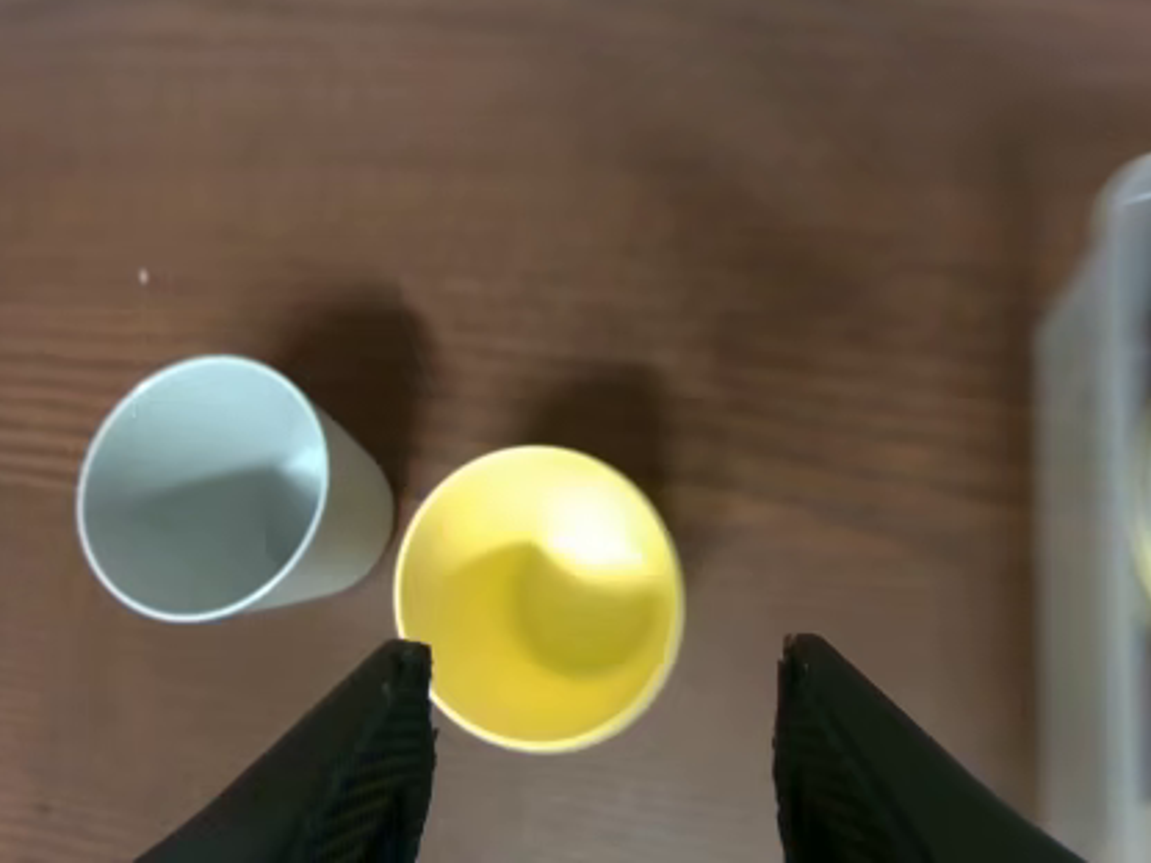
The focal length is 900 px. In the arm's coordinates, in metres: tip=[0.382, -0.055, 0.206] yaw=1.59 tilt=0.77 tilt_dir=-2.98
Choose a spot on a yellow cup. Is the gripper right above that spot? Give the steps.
Yellow cup: pixel (540, 596)
Where the gripper would land: (650, 666)
Gap right in the image ≈ -0.041 m
Gap up in the image ≈ 0.021 m
Image right, in the arm's axes = (cos(yaw), sin(yaw)) = (cos(1.59), sin(1.59)) = (-0.019, 1.000)
Image up, in the arm's axes = (-sin(yaw), cos(yaw)) = (-1.000, -0.019)
Move = gap right × image right + gap up × image up = -0.041 × (-0.019, 1.000) + 0.021 × (-1.000, -0.019) = (-0.020, -0.041) m
Goal = tip + move = (0.382, -0.055) + (-0.020, -0.041) = (0.362, -0.096) m
Distance to move = √((-0.020)² + (-0.041)²) = 0.046 m
Lined up (within 0.02 m)? 0.046 ≥ 0.02, so no
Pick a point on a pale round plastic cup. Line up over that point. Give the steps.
Pale round plastic cup: pixel (233, 493)
Where the gripper would land: (650, 666)
Gap right in the image ≈ -0.149 m
Gap up in the image ≈ 0.055 m
Image right, in the arm's axes = (cos(yaw), sin(yaw)) = (cos(1.59), sin(1.59)) = (-0.019, 1.000)
Image up, in the arm's axes = (-sin(yaw), cos(yaw)) = (-1.000, -0.019)
Move = gap right × image right + gap up × image up = -0.149 × (-0.019, 1.000) + 0.055 × (-1.000, -0.019) = (-0.052, -0.150) m
Goal = tip + move = (0.382, -0.055) + (-0.052, -0.150) = (0.330, -0.205) m
Distance to move = √((-0.052)² + (-0.150)²) = 0.159 m
Already lined up (within 0.02 m)? 0.159 ≥ 0.02, so no
